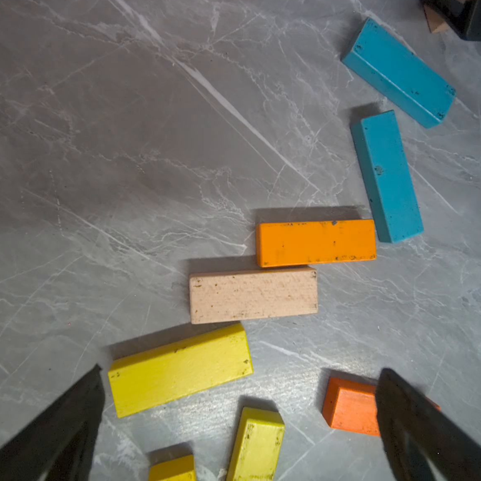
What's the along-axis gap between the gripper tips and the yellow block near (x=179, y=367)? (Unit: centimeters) Looks like 5.9 centimeters.
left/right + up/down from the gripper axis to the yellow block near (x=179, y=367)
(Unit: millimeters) Shift 40 millimeters left and 67 millimeters down.
